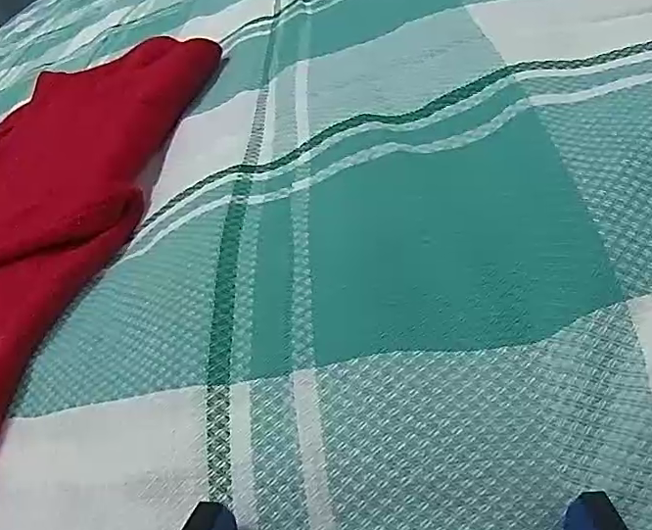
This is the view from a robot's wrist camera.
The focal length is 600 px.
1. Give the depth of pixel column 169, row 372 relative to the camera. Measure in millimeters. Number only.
136
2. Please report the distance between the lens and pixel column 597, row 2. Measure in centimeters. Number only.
20.9
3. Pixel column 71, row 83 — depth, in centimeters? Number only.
36.9
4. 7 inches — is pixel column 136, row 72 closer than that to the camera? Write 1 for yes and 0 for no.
0
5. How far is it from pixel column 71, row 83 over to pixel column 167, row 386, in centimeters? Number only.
31.2
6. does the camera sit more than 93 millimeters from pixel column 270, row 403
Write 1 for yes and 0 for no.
1
